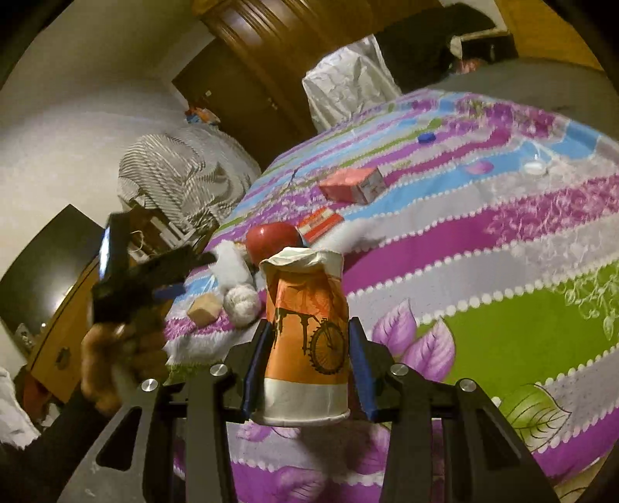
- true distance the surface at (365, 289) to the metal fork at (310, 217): not in frame
- blue cap (x, y): (426, 136)
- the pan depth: not in the image
- 3D distance between the surface at (285, 214) and the surface at (119, 205): 1.55 m
